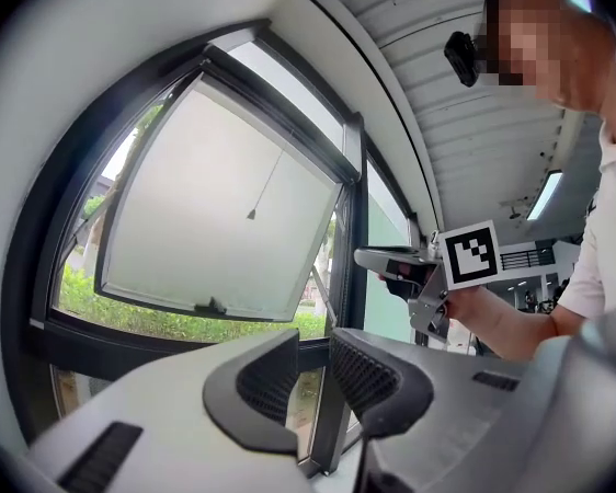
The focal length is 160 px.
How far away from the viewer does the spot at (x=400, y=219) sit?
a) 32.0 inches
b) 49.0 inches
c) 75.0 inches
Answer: c)
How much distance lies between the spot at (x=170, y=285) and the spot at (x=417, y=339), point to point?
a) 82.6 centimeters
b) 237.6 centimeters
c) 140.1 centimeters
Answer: b)
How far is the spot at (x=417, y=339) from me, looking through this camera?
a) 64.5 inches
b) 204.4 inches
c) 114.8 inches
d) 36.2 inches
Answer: a)
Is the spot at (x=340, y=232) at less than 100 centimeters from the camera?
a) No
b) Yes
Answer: b)
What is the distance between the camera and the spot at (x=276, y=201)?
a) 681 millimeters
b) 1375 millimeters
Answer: a)
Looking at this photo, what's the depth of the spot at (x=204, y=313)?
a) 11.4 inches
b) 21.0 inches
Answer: b)
